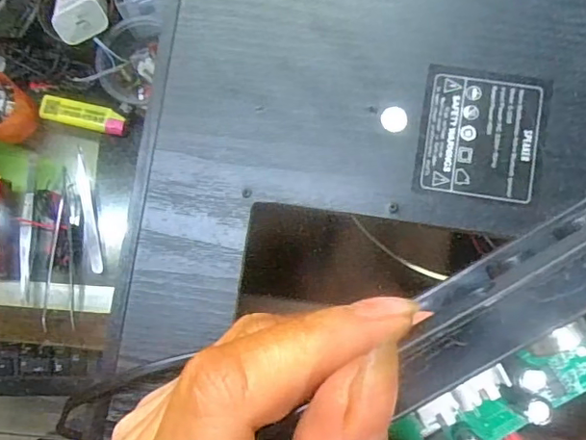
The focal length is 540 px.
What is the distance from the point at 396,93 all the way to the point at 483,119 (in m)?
0.04

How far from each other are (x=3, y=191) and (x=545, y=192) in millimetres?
432

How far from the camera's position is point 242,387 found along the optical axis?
0.10 m

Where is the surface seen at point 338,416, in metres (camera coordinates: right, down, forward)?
(0.009, 0.039, 0.105)

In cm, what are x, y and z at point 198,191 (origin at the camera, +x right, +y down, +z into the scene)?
(-3.9, -1.2, 21.7)

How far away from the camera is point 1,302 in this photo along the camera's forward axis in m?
0.47

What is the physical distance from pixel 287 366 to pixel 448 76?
15.9cm

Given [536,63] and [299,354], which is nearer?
[299,354]

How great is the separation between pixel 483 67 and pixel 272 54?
86 mm

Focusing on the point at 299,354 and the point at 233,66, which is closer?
the point at 299,354

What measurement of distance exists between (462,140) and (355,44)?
5.9cm

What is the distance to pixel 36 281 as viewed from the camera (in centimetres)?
47.0

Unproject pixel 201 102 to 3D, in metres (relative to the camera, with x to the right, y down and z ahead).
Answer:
(-0.038, -0.048, 0.221)

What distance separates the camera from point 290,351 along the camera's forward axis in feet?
0.37

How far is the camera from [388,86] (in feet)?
0.74

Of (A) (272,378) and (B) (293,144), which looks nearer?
(A) (272,378)

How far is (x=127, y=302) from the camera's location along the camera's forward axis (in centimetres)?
21.1

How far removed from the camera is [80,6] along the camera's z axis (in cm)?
43.5

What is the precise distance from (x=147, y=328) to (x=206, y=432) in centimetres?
11.4

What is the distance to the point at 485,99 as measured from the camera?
0.23m

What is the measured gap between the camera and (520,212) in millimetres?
217
